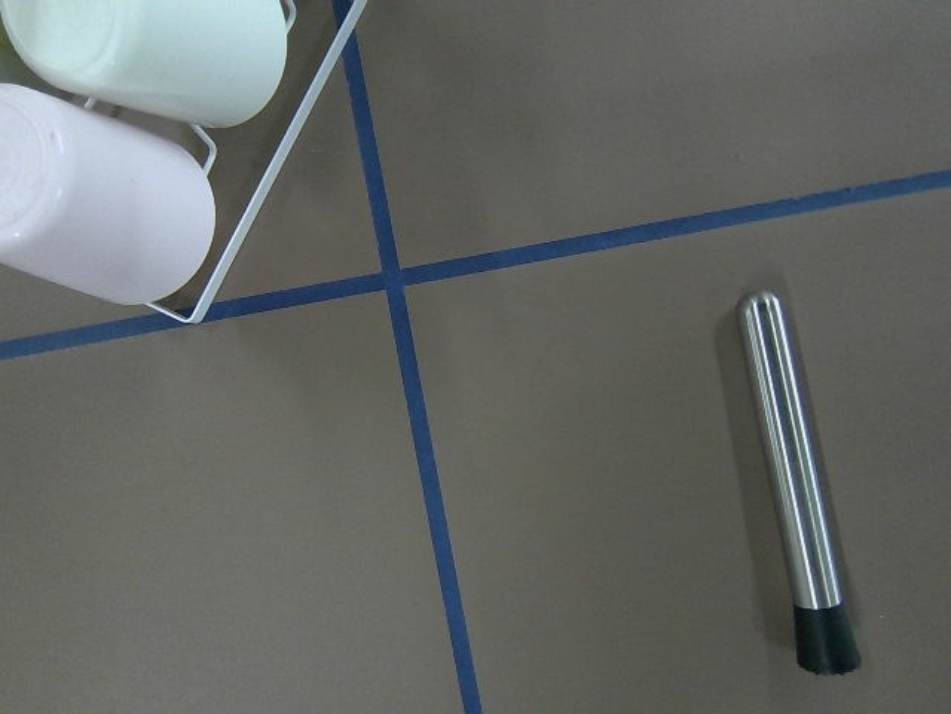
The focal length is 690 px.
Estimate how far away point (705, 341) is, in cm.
39.2
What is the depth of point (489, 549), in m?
0.389
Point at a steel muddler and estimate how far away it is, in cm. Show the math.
Location: (791, 469)
Endpoints: (760, 294), (831, 674)
Span in the image = √((831 − 760)² + (674 − 294)²) = 387 px
True span ≈ 20.9 cm
Distance = focal length × true span ÷ span in the image = 690 × 20.9 ÷ 387 = 37.3 cm
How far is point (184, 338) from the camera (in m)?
0.383
